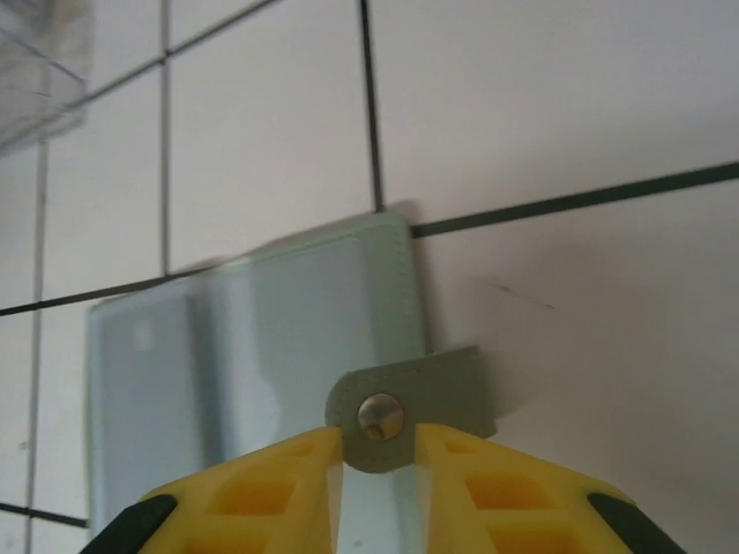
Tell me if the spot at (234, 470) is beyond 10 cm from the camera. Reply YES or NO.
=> NO
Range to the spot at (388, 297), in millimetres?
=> 136 mm
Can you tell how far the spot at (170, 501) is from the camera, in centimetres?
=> 6.3 cm
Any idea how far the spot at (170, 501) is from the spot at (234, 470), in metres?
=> 0.011 m
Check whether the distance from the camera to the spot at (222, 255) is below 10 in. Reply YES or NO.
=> YES
